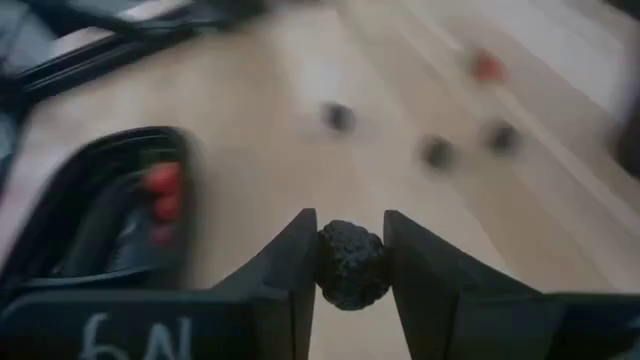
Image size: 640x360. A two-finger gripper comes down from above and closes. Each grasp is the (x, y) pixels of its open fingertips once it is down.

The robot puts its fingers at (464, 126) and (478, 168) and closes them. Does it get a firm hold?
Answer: No

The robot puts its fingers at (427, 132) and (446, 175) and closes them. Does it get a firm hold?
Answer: Yes

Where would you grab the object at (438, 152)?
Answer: [[431, 137], [441, 169]]

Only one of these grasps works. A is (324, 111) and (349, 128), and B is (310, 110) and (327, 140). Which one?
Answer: A

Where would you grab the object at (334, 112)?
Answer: [[324, 111], [351, 126]]

